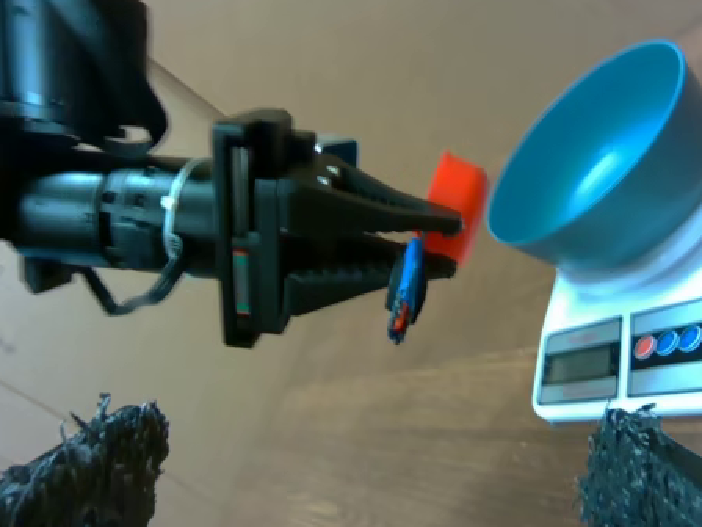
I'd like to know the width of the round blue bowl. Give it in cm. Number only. 13.7
